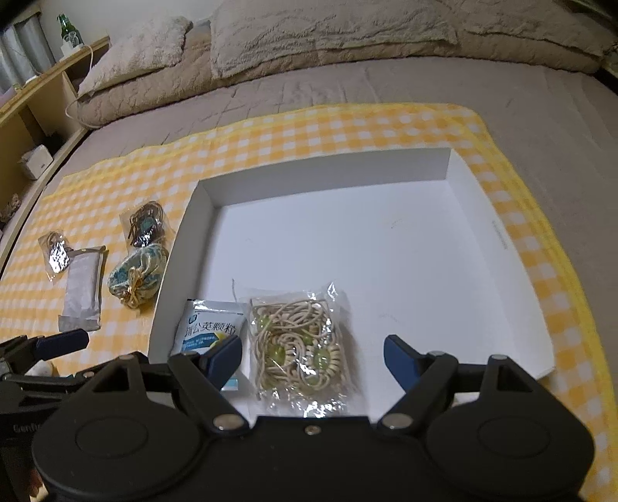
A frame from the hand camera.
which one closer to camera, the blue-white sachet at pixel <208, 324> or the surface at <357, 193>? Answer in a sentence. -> Of the two, the blue-white sachet at pixel <208, 324> and the surface at <357, 193>, the one nearest the camera is the blue-white sachet at pixel <208, 324>.
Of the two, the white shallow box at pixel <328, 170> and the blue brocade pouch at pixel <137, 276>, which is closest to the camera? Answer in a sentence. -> Between the blue brocade pouch at pixel <137, 276> and the white shallow box at pixel <328, 170>, the nearer to the camera turns out to be the blue brocade pouch.
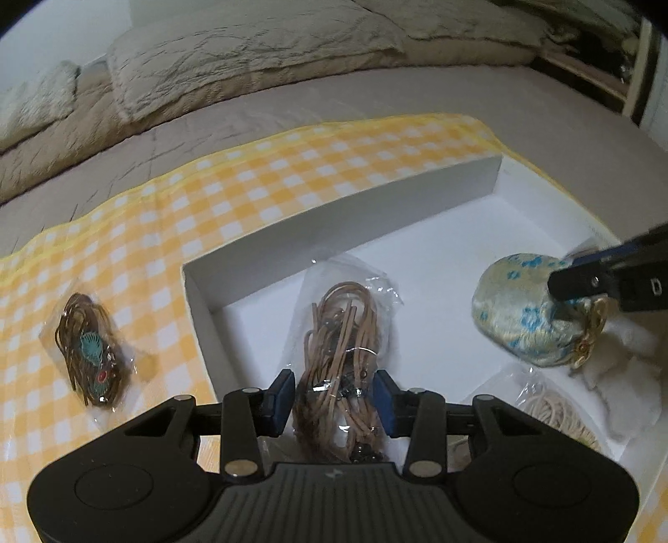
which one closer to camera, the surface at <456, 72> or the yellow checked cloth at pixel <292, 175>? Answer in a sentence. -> Of the two, the surface at <456, 72> and the yellow checked cloth at pixel <292, 175>, the one nearest the camera is the yellow checked cloth at pixel <292, 175>.
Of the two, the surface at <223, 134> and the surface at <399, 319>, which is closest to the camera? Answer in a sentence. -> Between the surface at <399, 319> and the surface at <223, 134>, the nearer to the camera turns out to be the surface at <399, 319>.
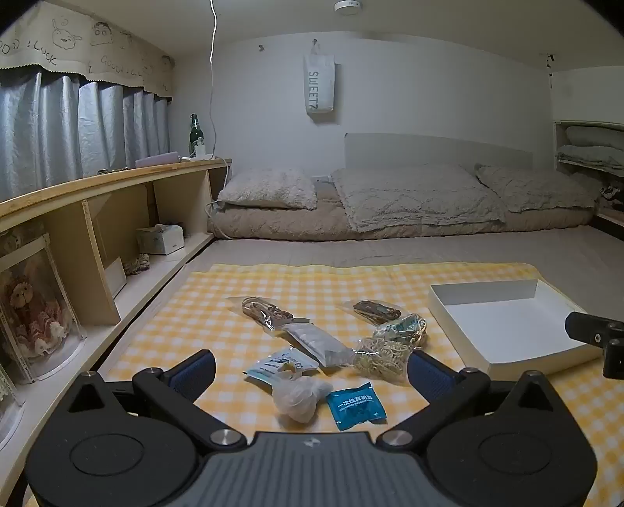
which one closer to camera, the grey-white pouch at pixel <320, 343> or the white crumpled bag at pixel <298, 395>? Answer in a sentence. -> Of the two, the grey-white pouch at pixel <320, 343> and the white crumpled bag at pixel <298, 395>, the one nearest the camera is the white crumpled bag.
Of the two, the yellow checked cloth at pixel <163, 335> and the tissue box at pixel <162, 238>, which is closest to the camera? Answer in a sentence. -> Between the tissue box at pixel <162, 238> and the yellow checked cloth at pixel <163, 335>, the nearer to the camera turns out to be the yellow checked cloth.
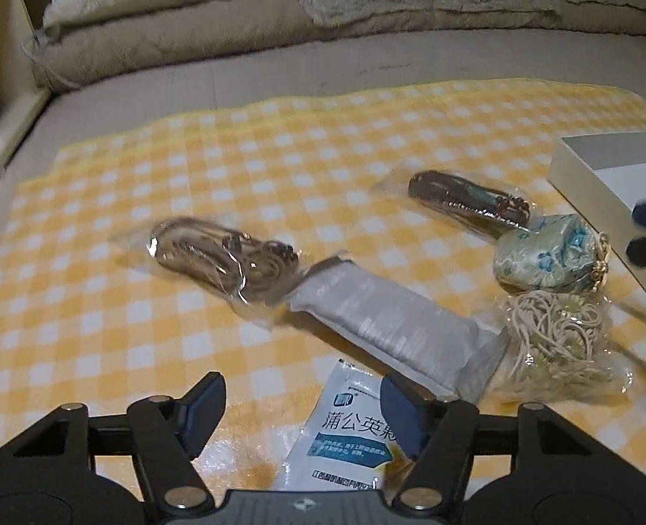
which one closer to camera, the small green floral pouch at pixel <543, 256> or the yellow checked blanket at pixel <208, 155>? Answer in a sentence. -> Of the two, the small green floral pouch at pixel <543, 256> and the yellow checked blanket at pixel <208, 155>, the one nearest the camera is the small green floral pouch.
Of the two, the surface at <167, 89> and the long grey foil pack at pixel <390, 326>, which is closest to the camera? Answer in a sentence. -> Between the long grey foil pack at pixel <390, 326> and the surface at <167, 89>, the nearer to the camera turns out to be the long grey foil pack at pixel <390, 326>.
